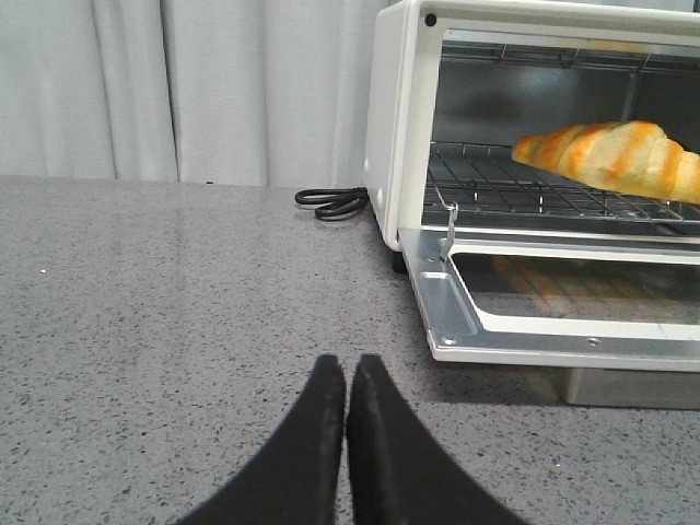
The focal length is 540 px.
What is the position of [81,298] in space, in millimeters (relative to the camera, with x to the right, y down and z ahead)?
(-179, 38, 362)

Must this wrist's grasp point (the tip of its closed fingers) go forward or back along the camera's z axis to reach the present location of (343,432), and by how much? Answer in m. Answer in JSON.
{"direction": "back", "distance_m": 0.027}

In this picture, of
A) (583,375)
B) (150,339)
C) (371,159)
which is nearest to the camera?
(583,375)

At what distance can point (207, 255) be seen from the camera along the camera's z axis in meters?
0.445

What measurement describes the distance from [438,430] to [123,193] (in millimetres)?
468

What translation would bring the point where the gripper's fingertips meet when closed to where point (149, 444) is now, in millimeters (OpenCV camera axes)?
(-88, 56, 122)

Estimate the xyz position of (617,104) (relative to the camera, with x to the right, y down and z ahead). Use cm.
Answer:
(29.0, -14.8, 59.2)

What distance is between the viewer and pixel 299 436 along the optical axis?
0.080 meters

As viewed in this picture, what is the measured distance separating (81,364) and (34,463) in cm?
7.2

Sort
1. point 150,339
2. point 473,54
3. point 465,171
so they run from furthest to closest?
point 465,171
point 473,54
point 150,339

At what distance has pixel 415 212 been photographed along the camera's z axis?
40.3 cm

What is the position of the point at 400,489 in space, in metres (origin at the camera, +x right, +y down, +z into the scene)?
(0.006, 0.031, 0.067)

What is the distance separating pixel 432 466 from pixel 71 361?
0.275 meters

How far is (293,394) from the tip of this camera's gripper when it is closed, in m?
0.170

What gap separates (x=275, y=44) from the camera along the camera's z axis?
614mm

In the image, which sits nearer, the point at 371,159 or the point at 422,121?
the point at 422,121

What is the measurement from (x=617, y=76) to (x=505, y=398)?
440mm

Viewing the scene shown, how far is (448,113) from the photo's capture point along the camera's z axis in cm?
60.0

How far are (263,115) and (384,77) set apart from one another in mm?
228

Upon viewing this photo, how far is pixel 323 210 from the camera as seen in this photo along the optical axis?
21.90 inches

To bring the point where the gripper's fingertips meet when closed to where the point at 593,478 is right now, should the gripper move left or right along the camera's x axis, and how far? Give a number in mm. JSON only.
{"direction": "right", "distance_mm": 106}

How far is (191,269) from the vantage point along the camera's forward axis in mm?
415

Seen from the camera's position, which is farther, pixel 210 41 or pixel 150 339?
pixel 210 41

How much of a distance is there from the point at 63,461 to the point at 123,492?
0.034m

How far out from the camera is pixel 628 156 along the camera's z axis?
394 mm

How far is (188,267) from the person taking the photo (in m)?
0.419

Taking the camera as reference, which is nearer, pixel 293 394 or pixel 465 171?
pixel 293 394
